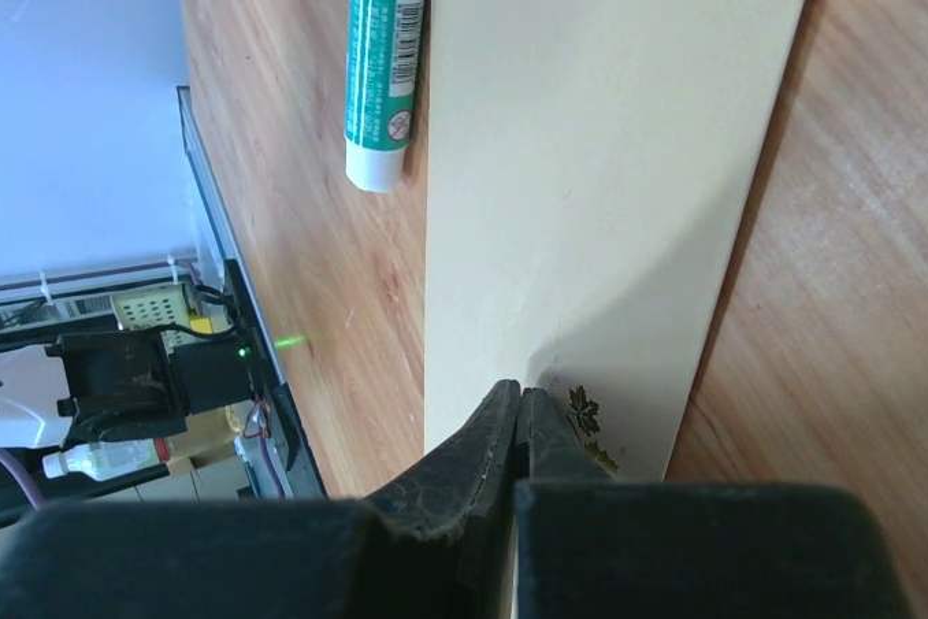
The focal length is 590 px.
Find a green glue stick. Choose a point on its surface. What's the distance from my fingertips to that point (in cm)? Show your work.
Where the fingertips would meet: at (522, 396), depth ≈ 14.9 cm
Green glue stick: at (371, 99), depth ≈ 16.8 cm
Ahead = object depth − fingertip depth = 16.8 − 14.9 = 1.9 cm
Right of the fingertips ≈ -4.4 cm
Down from the fingertips ≈ -8.3 cm
Total distance = √(ahead² + right² + down²) = √(1.9² + (-4.4)² + (-8.3)²) = 9.6 cm
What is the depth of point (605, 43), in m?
0.107
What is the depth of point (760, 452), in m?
0.102
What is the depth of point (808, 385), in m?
0.091
